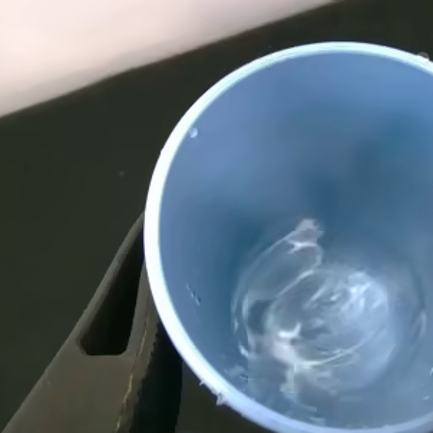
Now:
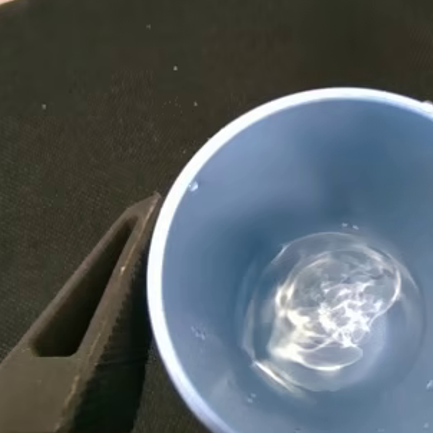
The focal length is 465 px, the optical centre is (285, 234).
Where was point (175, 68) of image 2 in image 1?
hidden
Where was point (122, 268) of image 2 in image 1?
on the gripper
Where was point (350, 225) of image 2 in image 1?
[342, 267]
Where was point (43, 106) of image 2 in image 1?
[104, 174]
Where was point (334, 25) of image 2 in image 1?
hidden
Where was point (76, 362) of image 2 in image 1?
on the gripper
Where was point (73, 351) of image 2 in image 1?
on the gripper
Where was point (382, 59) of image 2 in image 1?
hidden
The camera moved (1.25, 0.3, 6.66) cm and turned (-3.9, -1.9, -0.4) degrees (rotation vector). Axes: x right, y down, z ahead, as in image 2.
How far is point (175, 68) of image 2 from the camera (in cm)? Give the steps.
In image 1: hidden, so can't triangulate
Depth: about 21.8 cm
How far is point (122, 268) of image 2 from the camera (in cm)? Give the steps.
In image 1: it moves with the camera, so can't triangulate
Depth: about 9.5 cm
